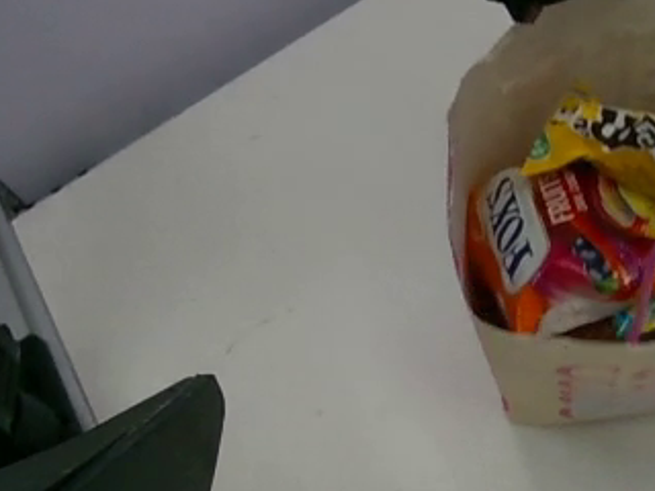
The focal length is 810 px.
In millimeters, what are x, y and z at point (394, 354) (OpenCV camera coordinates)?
(50, 82, 598)

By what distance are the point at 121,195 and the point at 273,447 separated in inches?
12.10

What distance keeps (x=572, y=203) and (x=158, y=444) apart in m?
0.289

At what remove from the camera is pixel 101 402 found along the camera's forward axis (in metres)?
0.661

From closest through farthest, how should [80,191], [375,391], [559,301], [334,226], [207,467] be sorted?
[207,467], [559,301], [375,391], [334,226], [80,191]

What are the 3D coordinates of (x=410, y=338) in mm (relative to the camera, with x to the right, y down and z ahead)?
(63, 70, 601)

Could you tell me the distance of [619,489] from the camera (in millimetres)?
491

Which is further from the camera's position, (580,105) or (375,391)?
(375,391)

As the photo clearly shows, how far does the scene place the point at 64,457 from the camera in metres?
0.107

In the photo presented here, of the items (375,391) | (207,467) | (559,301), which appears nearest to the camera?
(207,467)

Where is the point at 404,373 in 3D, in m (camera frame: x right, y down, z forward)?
(0.057, 0.094, 0.587)

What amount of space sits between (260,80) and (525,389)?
0.474 m

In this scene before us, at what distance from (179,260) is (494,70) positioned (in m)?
0.396

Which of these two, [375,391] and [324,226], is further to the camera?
[324,226]

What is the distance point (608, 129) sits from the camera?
37.2 cm

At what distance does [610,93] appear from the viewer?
0.412 m

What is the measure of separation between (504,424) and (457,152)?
231 mm

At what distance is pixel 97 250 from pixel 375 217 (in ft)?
0.839

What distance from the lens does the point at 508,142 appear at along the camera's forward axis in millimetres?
414

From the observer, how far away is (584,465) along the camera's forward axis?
0.507m

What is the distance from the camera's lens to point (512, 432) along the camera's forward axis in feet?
1.755

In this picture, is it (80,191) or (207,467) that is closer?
(207,467)

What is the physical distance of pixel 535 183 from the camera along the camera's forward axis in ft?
1.260
